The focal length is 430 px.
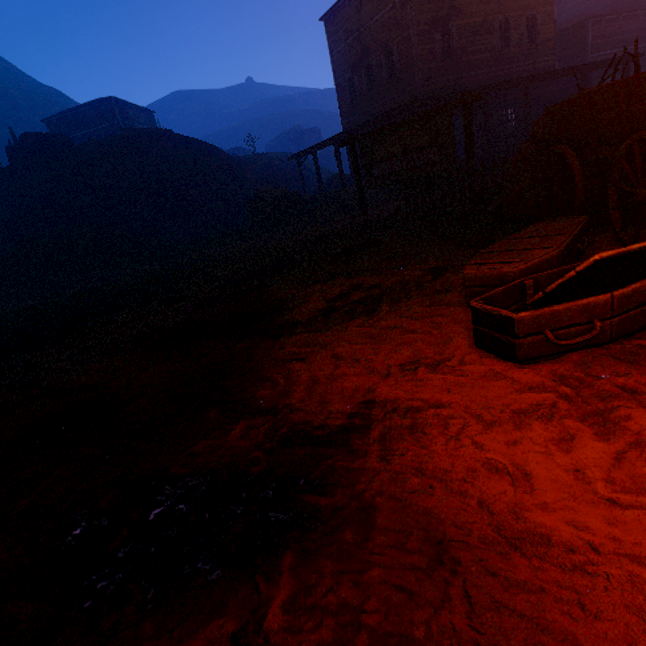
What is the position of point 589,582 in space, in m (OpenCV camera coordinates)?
(0.87, 0.86, 1.42)

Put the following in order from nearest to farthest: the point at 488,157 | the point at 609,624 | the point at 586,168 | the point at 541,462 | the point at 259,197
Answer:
the point at 609,624 → the point at 541,462 → the point at 586,168 → the point at 488,157 → the point at 259,197

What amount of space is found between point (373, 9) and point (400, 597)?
2962 centimetres

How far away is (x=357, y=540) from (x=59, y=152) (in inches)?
1520

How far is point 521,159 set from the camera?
773cm

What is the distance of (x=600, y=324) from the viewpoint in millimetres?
2851

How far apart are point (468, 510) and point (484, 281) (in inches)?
103

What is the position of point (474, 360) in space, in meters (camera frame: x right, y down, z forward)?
(1.06, 0.28, 3.12)

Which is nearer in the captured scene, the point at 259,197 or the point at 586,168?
the point at 586,168

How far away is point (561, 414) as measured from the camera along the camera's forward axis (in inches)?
91.3

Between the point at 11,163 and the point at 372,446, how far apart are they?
39.8 m

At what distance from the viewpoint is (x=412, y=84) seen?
24187 mm

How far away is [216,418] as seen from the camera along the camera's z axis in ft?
10.1

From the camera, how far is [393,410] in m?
2.68

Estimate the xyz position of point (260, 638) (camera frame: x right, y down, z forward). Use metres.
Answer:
(-0.22, 1.10, 1.39)

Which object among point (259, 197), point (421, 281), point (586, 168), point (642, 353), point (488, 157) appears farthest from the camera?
point (259, 197)

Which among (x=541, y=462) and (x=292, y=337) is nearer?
(x=541, y=462)

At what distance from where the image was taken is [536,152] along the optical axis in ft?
24.7

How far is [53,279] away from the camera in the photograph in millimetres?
19191

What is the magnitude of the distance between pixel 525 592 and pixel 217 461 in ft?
5.61

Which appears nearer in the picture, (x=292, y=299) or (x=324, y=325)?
(x=324, y=325)

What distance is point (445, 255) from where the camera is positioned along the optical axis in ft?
22.0

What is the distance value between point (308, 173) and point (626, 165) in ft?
143
